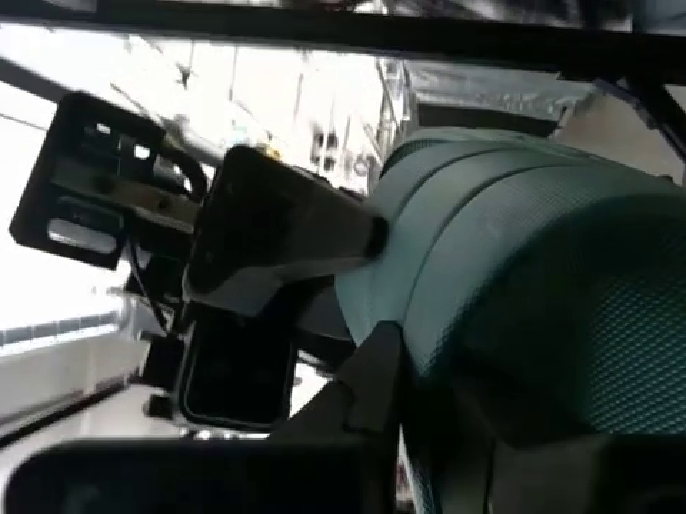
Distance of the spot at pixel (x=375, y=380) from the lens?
7.4 cm
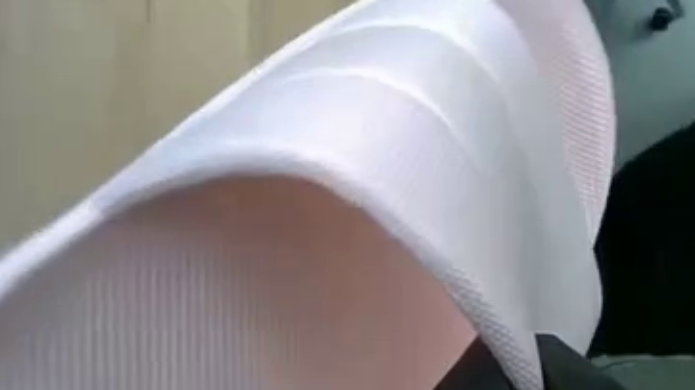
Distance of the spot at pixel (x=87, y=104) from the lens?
29.5 cm
